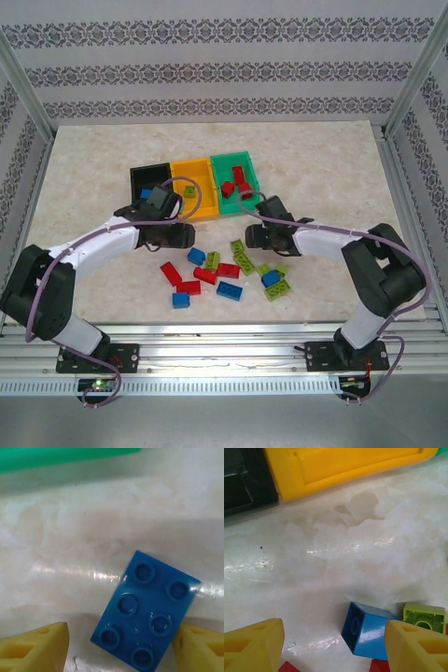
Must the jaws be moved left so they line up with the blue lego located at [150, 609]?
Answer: no
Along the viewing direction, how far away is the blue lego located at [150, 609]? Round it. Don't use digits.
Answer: eight centimetres
